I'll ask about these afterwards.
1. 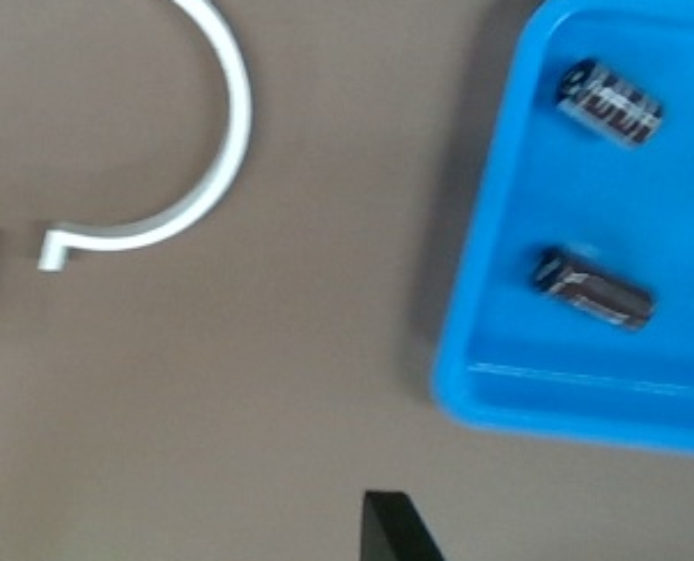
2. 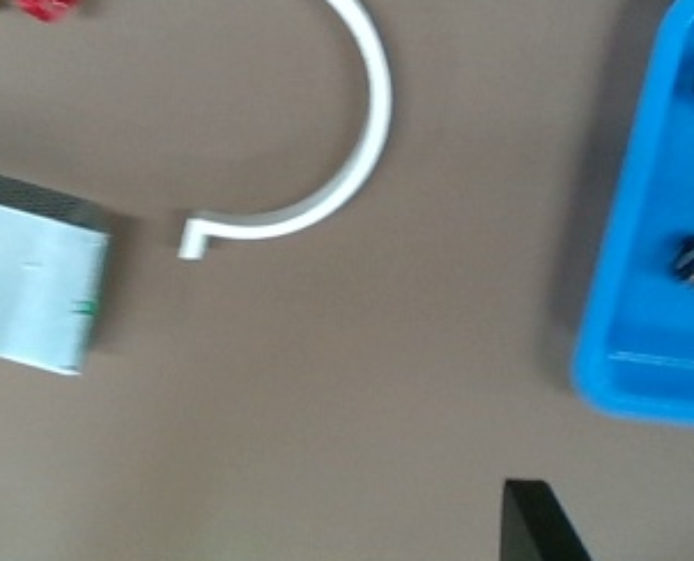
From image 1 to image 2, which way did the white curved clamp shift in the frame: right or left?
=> Right
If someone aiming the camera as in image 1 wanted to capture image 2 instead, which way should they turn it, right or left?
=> Left
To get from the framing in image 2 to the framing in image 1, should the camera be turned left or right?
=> Right
